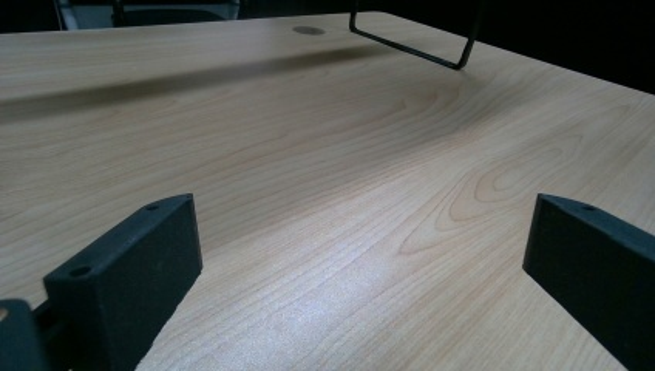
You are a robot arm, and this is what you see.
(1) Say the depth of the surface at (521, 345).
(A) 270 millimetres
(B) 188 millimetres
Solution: B
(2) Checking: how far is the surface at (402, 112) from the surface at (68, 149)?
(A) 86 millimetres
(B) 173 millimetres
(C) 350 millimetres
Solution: C
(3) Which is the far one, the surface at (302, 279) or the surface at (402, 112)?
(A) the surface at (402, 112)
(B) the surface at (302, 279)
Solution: A
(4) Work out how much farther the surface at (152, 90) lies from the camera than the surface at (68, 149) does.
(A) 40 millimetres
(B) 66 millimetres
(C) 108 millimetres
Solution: C
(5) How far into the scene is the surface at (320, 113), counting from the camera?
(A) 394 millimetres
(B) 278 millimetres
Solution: A
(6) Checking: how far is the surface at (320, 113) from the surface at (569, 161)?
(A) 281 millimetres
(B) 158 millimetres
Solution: A
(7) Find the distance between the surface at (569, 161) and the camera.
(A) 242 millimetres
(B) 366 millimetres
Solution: B
